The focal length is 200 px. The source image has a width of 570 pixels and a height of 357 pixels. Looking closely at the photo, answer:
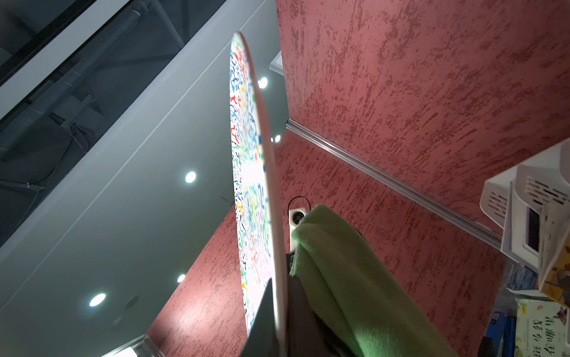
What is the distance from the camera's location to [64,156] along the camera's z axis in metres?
1.49

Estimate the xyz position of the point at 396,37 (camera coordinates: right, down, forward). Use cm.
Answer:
(23.7, -26.4, 41.0)

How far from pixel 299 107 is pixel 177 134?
1447mm

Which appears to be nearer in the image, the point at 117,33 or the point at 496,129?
the point at 496,129

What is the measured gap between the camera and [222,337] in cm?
75.2

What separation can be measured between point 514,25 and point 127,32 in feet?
6.37

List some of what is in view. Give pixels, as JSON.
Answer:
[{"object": "green cloth", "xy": [345, 271]}]

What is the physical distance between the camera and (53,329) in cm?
173.8

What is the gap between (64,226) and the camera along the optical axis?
1.42 metres

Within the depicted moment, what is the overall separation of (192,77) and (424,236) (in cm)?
190.5

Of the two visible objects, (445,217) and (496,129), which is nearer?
(496,129)

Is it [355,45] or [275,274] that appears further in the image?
[355,45]

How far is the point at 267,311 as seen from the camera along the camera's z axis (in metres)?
0.07

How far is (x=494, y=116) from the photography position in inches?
16.61

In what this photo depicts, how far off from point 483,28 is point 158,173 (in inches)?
84.94

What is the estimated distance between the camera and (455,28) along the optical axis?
13.57 inches

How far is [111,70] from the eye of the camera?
1.54 meters

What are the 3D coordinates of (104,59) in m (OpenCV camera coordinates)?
(-1.239, -0.752, 1.391)
